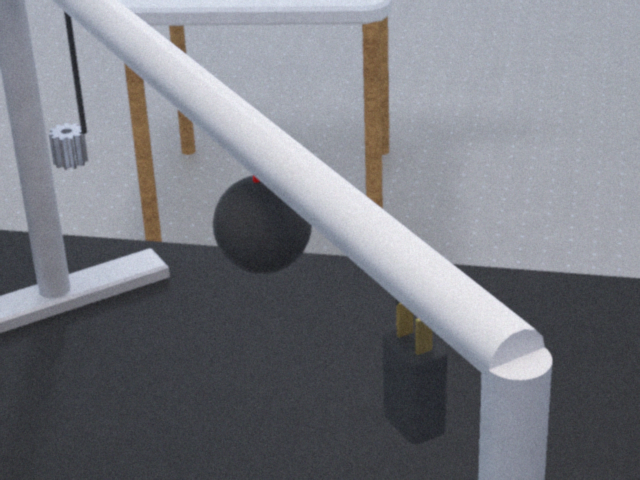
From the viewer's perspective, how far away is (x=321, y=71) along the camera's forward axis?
2.994 m

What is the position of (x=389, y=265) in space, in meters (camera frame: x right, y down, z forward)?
(0.024, 0.009, 0.476)

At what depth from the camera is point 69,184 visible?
2.601m

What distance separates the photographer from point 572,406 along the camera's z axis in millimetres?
845

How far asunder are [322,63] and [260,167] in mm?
2509

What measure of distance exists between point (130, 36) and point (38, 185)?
277 mm

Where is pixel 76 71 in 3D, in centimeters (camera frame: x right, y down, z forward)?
(-13.5, -9.3, 76.1)

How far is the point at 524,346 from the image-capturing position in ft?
1.431

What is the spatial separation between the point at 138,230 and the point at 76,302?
4.936ft

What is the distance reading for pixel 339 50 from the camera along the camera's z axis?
10.126 feet

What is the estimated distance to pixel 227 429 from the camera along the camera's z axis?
0.839 m

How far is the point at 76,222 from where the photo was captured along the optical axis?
247.9cm

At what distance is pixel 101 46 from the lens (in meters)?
3.155

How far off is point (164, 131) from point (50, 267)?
6.107 feet

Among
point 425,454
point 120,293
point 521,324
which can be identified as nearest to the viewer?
point 521,324

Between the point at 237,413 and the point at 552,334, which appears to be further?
the point at 552,334

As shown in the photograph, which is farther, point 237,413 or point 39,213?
point 39,213
